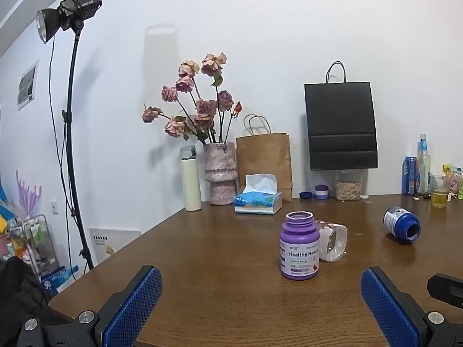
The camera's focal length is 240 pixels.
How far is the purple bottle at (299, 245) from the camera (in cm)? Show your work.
Actual size: about 5.8 cm
Edge pixels: (280, 245), (318, 245)
Apparent size = 318 - 280 = 38 px
Distance = focal length * actual size / apparent size = 240 * 5.8 / 38 = 36.6 cm
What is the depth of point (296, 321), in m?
0.26
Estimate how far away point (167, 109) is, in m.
0.95
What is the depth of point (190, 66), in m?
0.71
